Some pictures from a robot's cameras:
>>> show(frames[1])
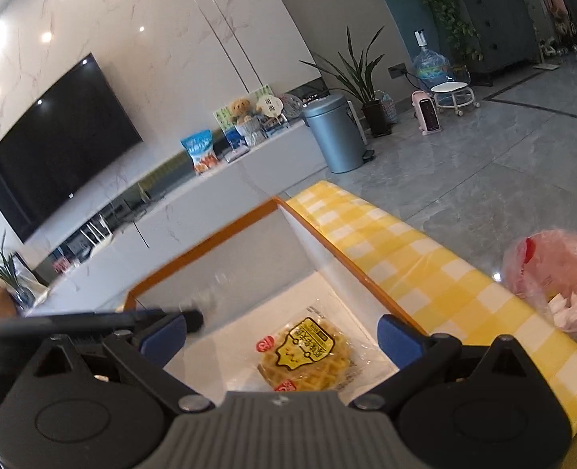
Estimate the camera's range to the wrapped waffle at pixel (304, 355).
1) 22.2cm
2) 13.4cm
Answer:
1
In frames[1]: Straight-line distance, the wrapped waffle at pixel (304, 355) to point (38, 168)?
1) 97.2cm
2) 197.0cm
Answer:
2
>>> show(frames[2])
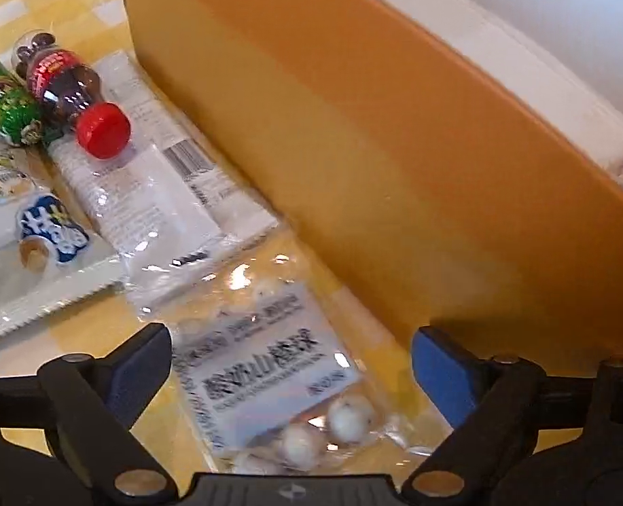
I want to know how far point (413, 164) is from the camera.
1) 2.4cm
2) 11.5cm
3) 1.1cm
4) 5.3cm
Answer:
2
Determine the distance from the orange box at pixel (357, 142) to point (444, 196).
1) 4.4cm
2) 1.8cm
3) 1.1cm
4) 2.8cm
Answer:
4
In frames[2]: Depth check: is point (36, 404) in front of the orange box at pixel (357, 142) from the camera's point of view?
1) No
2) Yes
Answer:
2
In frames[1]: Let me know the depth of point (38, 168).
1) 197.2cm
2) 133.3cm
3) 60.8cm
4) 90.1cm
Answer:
2
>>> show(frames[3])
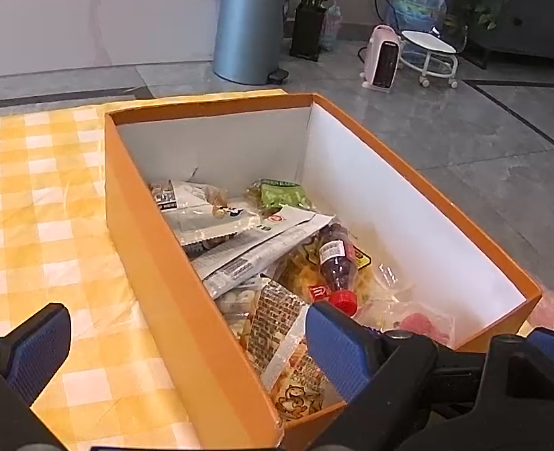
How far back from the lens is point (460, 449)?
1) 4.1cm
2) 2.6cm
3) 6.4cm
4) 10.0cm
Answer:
3
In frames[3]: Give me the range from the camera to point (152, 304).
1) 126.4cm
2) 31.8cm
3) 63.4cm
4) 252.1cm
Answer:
2
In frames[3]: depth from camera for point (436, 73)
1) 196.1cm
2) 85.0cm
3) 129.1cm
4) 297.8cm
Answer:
1
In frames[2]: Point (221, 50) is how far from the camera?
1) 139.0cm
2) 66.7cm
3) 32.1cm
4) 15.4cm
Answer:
4
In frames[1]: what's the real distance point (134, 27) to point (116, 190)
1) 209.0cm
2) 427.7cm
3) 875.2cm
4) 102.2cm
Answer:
4
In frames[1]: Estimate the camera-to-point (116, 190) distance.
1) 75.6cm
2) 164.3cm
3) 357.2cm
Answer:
2
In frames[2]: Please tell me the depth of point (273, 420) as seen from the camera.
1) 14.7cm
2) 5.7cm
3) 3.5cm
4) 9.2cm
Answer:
1
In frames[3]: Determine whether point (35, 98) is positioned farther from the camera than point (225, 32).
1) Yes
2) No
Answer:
2
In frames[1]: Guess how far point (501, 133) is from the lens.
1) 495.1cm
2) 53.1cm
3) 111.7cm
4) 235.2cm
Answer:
3
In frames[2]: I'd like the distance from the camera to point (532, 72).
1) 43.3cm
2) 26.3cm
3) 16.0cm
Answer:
2
